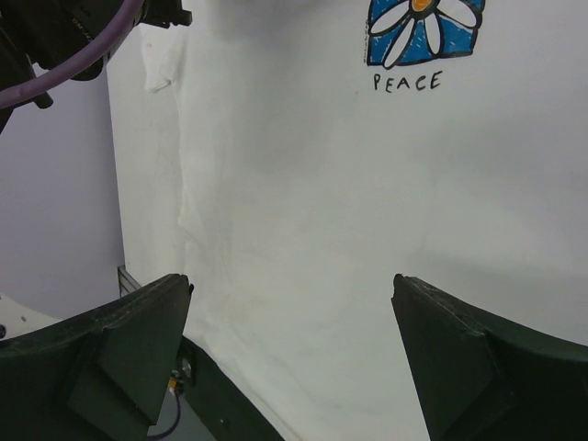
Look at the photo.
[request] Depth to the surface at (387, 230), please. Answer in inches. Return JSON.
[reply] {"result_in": 9.8}
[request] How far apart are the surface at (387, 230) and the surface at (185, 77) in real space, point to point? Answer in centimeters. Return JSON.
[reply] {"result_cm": 33.8}
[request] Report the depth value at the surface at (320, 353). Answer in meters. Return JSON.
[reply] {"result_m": 0.324}
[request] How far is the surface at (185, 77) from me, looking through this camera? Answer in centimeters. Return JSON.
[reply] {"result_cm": 45.0}
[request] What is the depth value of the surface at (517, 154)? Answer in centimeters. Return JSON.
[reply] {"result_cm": 18.0}
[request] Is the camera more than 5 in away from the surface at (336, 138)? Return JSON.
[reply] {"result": true}
